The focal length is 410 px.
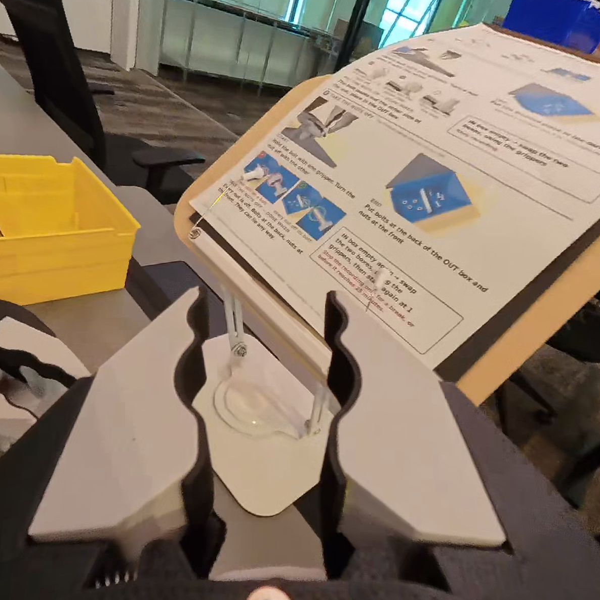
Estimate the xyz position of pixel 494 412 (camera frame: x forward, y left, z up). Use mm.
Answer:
(1814, -838, -500)

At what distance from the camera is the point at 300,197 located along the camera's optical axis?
1.271 feet

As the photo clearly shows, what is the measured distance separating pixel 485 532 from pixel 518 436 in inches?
78.07

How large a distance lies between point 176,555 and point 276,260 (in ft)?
1.03

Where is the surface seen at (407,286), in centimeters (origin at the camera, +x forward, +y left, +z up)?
(32.2, -8.1, 0.8)

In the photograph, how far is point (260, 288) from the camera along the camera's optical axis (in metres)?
0.36

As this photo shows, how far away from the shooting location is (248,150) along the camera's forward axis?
434mm

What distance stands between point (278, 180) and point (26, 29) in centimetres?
123.7

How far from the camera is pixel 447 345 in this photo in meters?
0.29

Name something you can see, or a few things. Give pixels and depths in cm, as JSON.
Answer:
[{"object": "instruction stand", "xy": [438, 185], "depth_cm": 35.0}]

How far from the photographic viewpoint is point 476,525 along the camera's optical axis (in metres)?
0.06

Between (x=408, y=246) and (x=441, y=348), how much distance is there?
0.09m

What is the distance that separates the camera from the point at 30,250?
0.43 meters

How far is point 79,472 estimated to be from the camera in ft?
0.22

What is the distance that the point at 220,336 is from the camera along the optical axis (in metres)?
0.54
